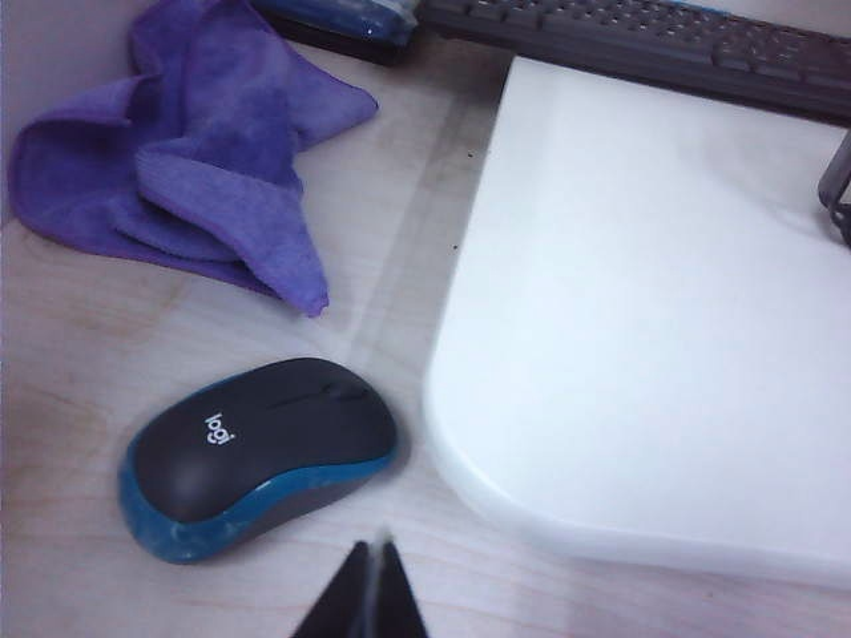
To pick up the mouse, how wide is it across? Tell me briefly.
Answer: Close to 5.5 cm.
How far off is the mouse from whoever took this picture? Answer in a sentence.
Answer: It's roughly 19.8 cm from the lens.
